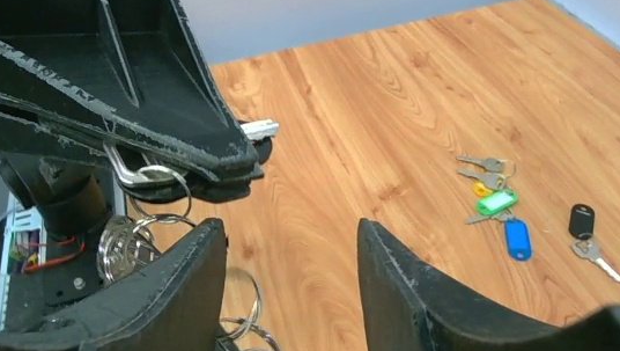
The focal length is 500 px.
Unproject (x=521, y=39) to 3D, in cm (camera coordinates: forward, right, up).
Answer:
(75.0, 31.6, 20.3)

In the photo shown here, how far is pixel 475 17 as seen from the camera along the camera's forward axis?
798 millimetres

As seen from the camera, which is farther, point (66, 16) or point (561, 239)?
point (561, 239)

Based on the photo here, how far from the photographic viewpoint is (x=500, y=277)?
1.552 feet

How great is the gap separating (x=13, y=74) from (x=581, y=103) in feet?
2.196

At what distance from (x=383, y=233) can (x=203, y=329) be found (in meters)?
0.051

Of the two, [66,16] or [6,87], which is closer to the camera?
[6,87]

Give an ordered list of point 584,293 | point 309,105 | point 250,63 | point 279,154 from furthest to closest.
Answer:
point 250,63
point 309,105
point 279,154
point 584,293

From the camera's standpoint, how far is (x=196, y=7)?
28.10 inches

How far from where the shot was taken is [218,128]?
141 millimetres

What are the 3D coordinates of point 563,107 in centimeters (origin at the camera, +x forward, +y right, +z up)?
(63.9, 32.3, 8.7)

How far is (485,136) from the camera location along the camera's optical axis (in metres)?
0.608

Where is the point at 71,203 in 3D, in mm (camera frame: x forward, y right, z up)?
(472, -232, -27)

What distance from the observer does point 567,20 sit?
0.784m

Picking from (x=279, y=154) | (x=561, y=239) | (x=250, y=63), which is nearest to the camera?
(x=561, y=239)

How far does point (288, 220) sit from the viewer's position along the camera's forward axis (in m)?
0.528

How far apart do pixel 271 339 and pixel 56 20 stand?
0.332 meters

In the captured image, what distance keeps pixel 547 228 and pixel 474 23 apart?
40.3cm

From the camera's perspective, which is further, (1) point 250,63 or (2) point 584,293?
(1) point 250,63

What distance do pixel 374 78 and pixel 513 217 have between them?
0.279 meters

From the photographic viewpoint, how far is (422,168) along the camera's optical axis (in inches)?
22.60

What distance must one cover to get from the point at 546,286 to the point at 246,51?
545 millimetres

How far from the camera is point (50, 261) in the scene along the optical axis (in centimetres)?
48.7
